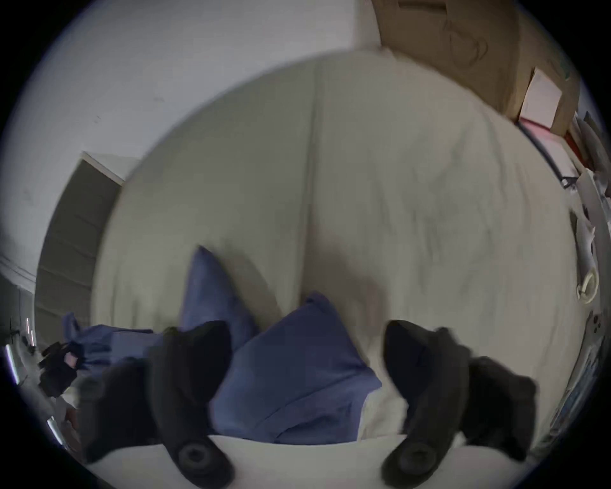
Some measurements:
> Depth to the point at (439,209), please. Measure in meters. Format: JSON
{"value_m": 0.115}
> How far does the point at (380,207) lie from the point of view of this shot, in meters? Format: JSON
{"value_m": 0.130}
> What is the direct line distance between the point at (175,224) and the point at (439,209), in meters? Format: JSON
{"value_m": 0.294}
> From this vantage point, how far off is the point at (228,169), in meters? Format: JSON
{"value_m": 0.202}
